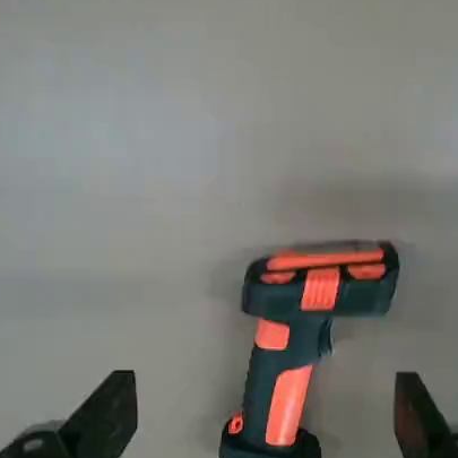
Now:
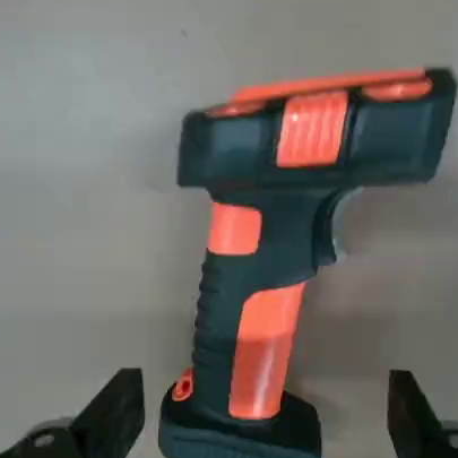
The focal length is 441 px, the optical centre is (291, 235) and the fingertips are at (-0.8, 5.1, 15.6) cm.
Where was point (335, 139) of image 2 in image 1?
[332, 297]
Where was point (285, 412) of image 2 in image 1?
[299, 441]
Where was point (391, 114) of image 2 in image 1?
[363, 286]
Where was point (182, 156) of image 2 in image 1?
[246, 294]
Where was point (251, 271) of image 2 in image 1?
[282, 358]
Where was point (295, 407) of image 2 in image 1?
[306, 439]
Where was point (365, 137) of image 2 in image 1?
[349, 298]
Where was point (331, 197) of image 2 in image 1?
[330, 317]
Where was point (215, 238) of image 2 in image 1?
[261, 338]
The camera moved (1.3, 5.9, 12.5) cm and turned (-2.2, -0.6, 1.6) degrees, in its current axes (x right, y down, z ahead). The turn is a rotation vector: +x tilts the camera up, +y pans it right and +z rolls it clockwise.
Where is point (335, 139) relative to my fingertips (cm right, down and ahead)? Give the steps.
In image 1: (332, 297)
Lens distortion: small
Without the rotation = (332, 297) rotated by (2.2, 0.6, -1.6) degrees = (338, 279)
Disparity in y = 279 - 139 = 140 px
Pixels from centre = 279 - 235 = 44 px
Depth = (focal length · move down - pixels from centre · move ahead) / disparity = (441 · 5.9 - 44 · 12.5) / 140 = (2601.9 - 550) / 140 = 2051.9 / 140 = 14.7 cm
Right of the camera = (x - centre x) · depth / focal length = (335 - 291) · 14.7 / 441 = 1.5 cm
Down from the camera = (y - centre y) · depth / focal length = (139 - 235) · 14.7 / 441 = -3.2 cm
From the fingertips = (right, down, depth) - fingertips = (1.5, -3.2, 14.7) - (-0.8, 5.1, 15.6) = (2.3, -8.3, -0.9) cm
Would closing now pinch that exact spot? no
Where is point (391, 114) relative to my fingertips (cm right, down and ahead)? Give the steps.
In image 1: (363, 286)
Lens distortion: small
Without the rotation = (363, 286) rotated by (2.2, 0.6, -1.6) degrees = (369, 267)
Disparity in y = 267 - 114 = 153 px
Pixels from centre = 267 - 235 = 32 px
Depth = (focal length · move down - pixels from centre · move ahead) / disparity = (441 · 5.9 - 32 · 12.5) / 153 = (2601.9 - 400) / 153 = 2201.9 / 153 = 14.4 cm
Right of the camera = (x - centre x) · depth / focal length = (391 - 291) · 14.4 / 441 = 3.3 cm
Down from the camera = (y - centre y) · depth / focal length = (114 - 235) · 14.4 / 441 = -4.0 cm
From the fingertips = (right, down, depth) - fingertips = (3.3, -4.0, 14.4) - (-0.8, 5.1, 15.6) = (4.1, -9.1, -1.2) cm
Would closing now pinch that exact spot? no
